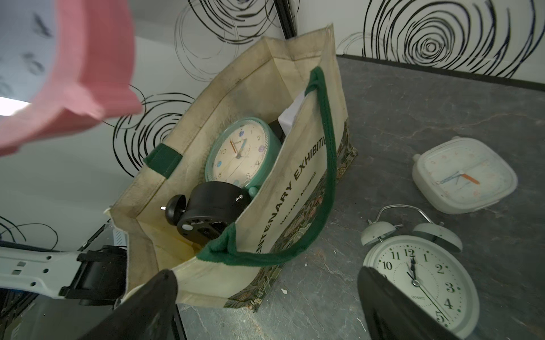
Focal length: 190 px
For alignment with the white twin-bell clock at column 421, row 276, the direction of travel is right.
Measured sideways from the fingers, the position of the white square clock at column 463, row 176 is 273 millimetres right.
The bag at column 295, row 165 lies roughly 123 millimetres from the fingertips.
Along the gripper's pointing direction, the teal clock at column 242, row 150 lies ahead of the fingertips by 207 millimetres.
Projected onto the approach axis, the distance from the fingertips to the black clock at column 212, row 212 comes to 104 millimetres.
The picture puts the white square clock at column 463, row 176 at a depth of 266 millimetres.
Projected onto the approach axis, the distance from the fingertips to the white twin-bell clock at column 421, row 276 comes to 91 millimetres.
